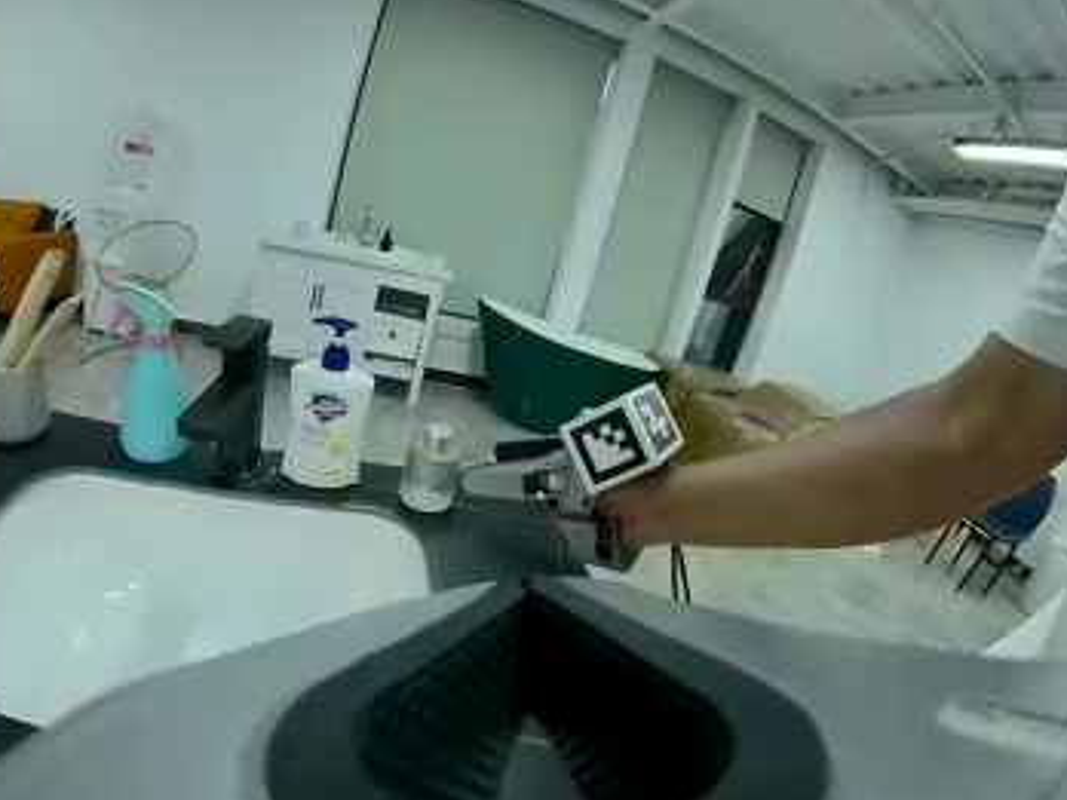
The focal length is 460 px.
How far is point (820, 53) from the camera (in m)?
2.496
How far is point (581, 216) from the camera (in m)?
3.067
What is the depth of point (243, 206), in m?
2.544
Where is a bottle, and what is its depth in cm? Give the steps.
Location: (427, 476)
Opposite edges: (426, 512), (435, 424)
Span in the image = sqrt((435 - 426)^2 + (512 - 424)^2) = 88 px
Real span: about 10.7 cm
Depth = focal length * real span / span in the image = 460 * 10.7 / 88 = 55.9 cm
